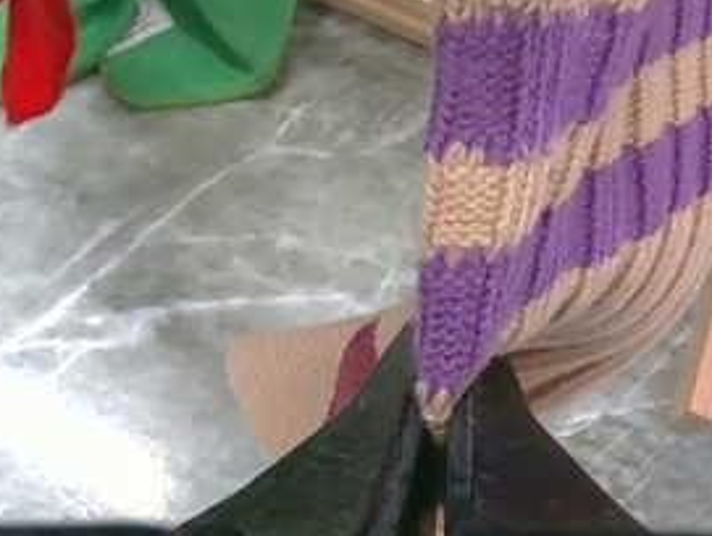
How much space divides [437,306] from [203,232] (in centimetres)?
35.0

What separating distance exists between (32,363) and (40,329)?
14mm

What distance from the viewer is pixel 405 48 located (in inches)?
19.46

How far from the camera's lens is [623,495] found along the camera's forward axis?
417 millimetres

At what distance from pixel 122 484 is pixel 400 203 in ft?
0.536

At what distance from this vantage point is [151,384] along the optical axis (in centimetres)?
41.9

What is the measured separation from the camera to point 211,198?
454 mm

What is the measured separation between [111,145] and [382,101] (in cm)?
12.2

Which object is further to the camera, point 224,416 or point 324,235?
point 324,235

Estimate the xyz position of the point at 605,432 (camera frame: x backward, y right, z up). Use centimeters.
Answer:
(-42.8, 10.5, -6.9)

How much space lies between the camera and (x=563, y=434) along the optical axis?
42.5cm

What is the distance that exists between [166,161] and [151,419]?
114 mm

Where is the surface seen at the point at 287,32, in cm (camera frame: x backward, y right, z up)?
(-46.5, -3.0, 10.5)

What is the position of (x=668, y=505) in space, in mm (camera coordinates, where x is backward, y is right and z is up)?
(-418, 129, -98)

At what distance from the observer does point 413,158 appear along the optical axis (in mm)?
470

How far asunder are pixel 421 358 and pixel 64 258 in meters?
0.347

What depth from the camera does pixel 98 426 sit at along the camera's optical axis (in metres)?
0.410

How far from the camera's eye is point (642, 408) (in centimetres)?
43.3

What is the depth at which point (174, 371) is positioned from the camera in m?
0.421

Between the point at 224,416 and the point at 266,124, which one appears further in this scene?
the point at 266,124
